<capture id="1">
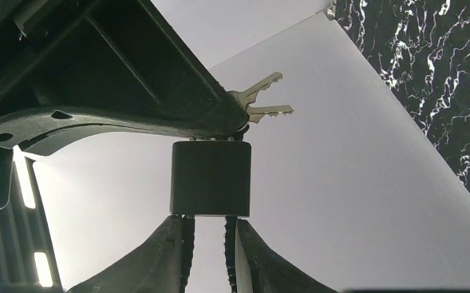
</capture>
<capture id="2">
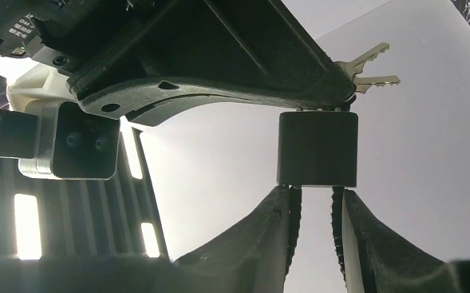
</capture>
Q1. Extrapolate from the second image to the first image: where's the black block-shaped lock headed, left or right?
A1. left

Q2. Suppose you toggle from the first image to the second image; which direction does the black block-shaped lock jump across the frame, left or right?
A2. right

